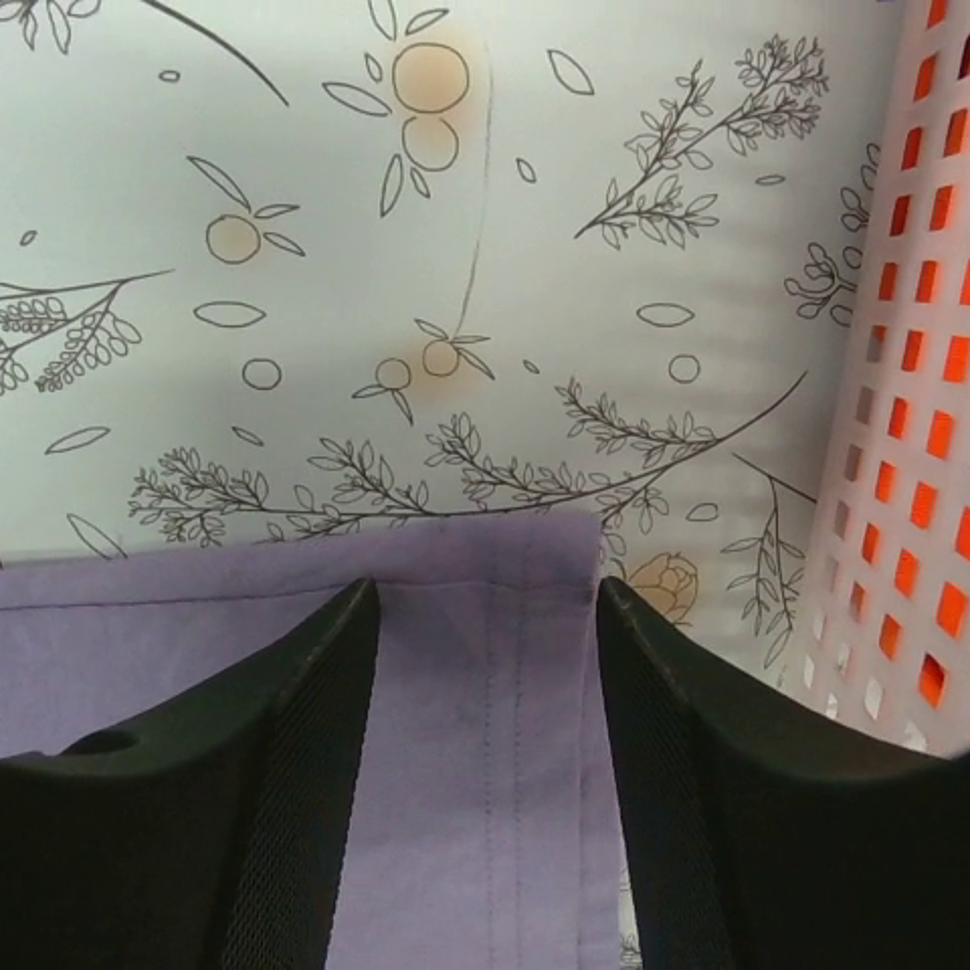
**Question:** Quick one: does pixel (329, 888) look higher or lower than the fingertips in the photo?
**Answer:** lower

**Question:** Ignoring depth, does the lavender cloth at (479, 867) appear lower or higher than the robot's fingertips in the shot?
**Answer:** lower

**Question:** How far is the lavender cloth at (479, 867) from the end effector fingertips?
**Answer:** 69 mm

